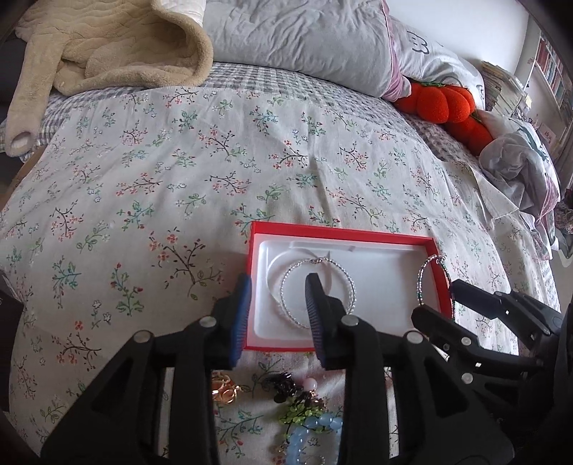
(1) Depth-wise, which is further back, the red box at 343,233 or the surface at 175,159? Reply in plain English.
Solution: Looks like the surface at 175,159.
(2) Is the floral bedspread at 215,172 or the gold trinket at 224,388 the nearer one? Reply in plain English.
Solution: The nearer one is the gold trinket.
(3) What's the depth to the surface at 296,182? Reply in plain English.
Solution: Roughly 11.2 inches from the viewpoint.
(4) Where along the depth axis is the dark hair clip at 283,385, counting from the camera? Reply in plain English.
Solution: 5.1 inches from the camera.
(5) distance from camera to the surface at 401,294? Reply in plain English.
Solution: The depth is 6.5 inches.
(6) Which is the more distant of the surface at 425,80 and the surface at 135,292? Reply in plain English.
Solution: I'd go with the surface at 425,80.
